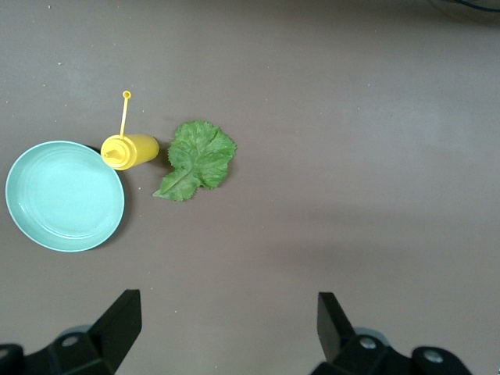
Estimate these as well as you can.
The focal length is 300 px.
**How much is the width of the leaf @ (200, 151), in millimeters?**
107 mm

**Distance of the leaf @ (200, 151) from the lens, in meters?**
0.538 m

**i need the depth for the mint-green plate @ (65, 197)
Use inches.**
21.2 in

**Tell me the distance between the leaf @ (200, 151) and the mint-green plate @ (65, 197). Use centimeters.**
25.7 cm

